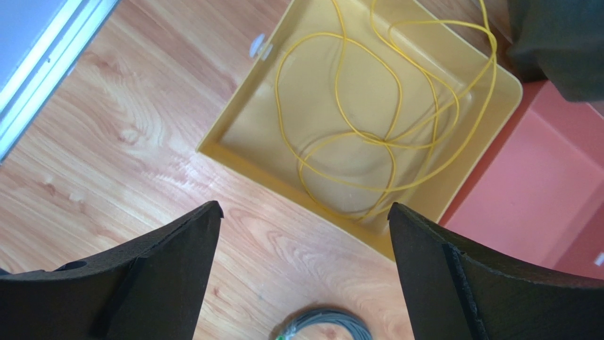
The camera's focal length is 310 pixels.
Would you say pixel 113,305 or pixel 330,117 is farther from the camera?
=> Pixel 330,117, it's more distant.
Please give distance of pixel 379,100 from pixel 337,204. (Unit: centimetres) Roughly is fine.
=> Around 11 cm, point to point.
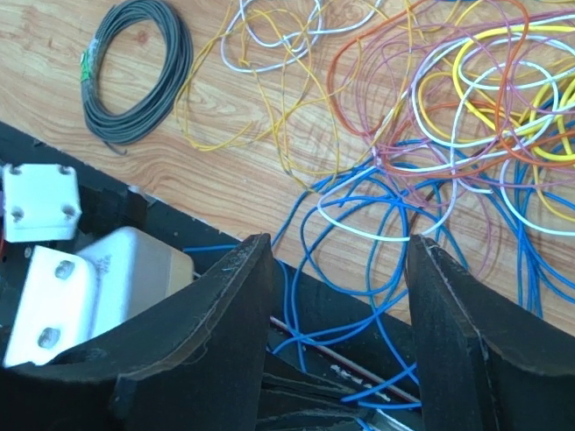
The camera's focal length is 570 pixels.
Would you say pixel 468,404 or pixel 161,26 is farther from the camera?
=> Pixel 161,26, it's more distant.
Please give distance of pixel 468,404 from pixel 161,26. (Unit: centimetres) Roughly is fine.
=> Around 43 cm, point to point.
